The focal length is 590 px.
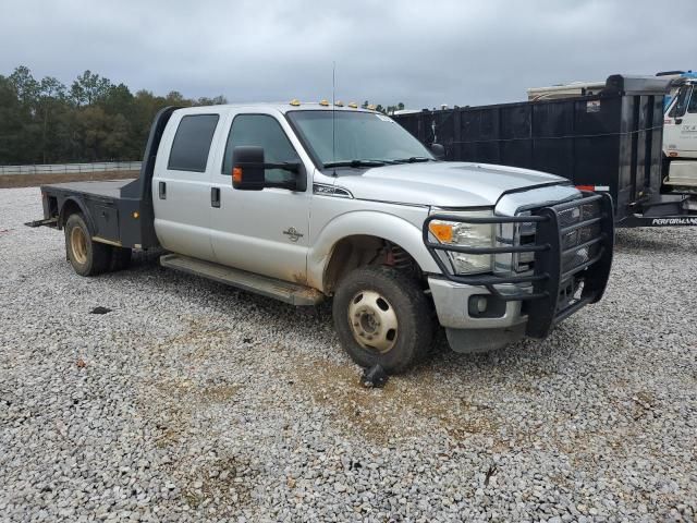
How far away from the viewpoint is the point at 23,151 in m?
74.8

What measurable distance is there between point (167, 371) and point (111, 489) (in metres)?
1.51

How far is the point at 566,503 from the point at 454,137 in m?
8.69

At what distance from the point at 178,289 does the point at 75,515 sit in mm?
4136

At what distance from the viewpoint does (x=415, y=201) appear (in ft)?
13.2

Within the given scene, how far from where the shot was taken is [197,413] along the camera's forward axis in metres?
3.94

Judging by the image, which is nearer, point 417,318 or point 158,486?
point 158,486

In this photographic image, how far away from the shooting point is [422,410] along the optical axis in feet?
13.0

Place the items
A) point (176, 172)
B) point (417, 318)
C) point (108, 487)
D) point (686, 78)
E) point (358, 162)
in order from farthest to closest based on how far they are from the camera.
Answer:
point (686, 78)
point (176, 172)
point (358, 162)
point (417, 318)
point (108, 487)

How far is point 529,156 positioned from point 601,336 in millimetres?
5159

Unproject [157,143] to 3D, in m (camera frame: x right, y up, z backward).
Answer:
(-2.08, 1.29, -6.45)

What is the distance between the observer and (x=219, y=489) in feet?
10.3

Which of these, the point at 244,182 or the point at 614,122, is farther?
the point at 614,122

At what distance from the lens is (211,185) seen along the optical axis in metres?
5.60

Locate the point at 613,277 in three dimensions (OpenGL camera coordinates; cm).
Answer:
(336, -20, -751)

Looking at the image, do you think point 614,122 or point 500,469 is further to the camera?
point 614,122

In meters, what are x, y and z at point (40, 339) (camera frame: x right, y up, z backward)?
(-2.72, -0.69, -5.25)

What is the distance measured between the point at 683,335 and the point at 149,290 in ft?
18.2

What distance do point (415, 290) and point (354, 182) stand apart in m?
0.94

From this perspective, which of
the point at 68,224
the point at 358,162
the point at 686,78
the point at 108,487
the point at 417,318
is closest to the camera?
the point at 108,487

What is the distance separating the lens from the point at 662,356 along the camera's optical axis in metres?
4.81

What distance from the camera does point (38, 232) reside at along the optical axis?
11.9 m

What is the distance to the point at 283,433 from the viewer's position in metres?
3.69
